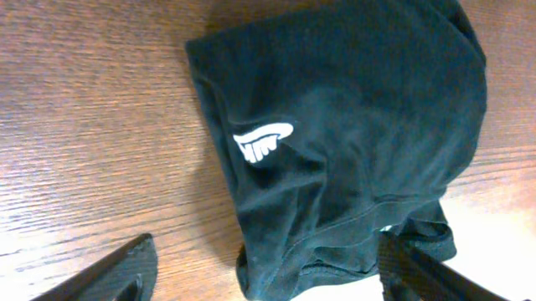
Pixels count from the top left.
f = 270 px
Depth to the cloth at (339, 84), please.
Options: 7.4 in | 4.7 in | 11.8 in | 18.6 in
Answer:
4.7 in
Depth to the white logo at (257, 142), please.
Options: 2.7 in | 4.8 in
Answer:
4.8 in
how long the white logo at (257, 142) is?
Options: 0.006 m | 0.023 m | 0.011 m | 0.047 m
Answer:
0.023 m
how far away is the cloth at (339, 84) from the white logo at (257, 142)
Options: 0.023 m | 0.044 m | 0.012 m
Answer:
0.044 m
